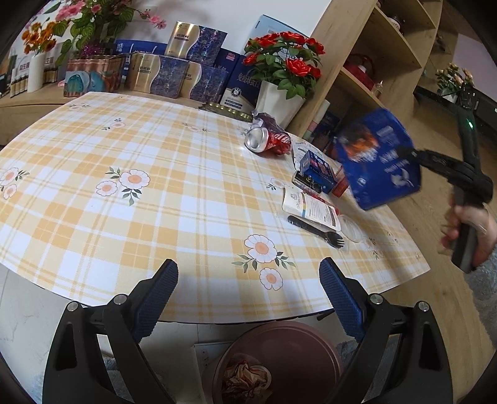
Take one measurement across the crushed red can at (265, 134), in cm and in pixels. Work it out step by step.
Real size ≈ 10.4 cm
Opposite edges: (247, 128), (291, 143)
Size in pixels = √((291 − 247)² + (143 − 128)²) = 46 px
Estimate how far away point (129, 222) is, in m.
0.161
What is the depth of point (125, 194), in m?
0.182
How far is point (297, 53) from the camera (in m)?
0.428
